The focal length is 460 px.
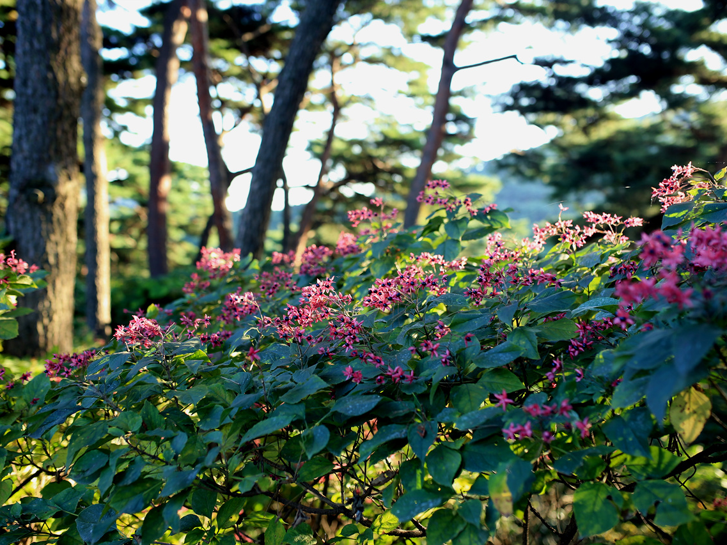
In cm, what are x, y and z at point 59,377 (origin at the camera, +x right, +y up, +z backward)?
(-123, -43, -184)

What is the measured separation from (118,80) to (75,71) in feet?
39.2

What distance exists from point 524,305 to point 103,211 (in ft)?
30.9

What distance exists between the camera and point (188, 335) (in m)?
2.14

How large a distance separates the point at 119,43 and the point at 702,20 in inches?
637

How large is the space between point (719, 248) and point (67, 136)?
5264mm

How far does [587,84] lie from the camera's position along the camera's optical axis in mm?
13684

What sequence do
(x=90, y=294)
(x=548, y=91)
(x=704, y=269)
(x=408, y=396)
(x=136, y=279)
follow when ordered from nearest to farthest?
(x=704, y=269)
(x=408, y=396)
(x=90, y=294)
(x=136, y=279)
(x=548, y=91)

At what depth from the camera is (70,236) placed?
14.9 ft

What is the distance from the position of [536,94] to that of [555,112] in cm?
88

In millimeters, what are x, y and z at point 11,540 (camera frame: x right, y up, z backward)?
(-1151, -879, -1487)

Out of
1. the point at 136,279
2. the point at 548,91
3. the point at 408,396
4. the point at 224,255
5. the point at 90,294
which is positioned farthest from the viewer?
the point at 548,91

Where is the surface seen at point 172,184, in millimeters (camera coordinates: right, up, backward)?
(-9436, 4361, -22653)

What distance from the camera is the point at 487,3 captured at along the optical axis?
1240 centimetres

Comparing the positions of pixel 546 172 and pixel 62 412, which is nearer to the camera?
pixel 62 412

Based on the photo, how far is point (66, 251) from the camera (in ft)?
14.7

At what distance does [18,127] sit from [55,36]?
964 millimetres

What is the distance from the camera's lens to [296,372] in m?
1.40

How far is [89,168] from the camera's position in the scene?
29.4ft

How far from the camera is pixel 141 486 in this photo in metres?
1.33

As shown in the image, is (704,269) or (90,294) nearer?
(704,269)

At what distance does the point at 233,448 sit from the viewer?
1496mm

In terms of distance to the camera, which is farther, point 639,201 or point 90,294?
point 639,201
